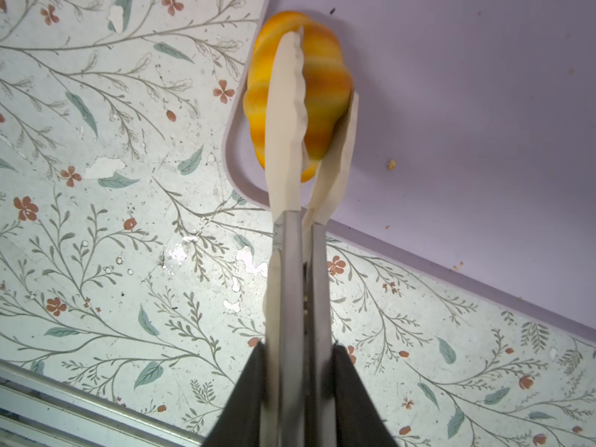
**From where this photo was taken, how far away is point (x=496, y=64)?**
6.5 in

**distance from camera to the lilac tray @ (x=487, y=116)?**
6.7 in

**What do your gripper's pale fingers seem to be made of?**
They seem to be made of plastic.

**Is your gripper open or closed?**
Your gripper looks mostly closed, with its fingers close together at the yellow-orange object.

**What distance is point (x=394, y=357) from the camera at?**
8.3 in

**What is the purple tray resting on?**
The purple tray is resting on a surface covered with a floral pattern.

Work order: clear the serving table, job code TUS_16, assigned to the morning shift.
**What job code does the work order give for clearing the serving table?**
The job code is TUS_16.

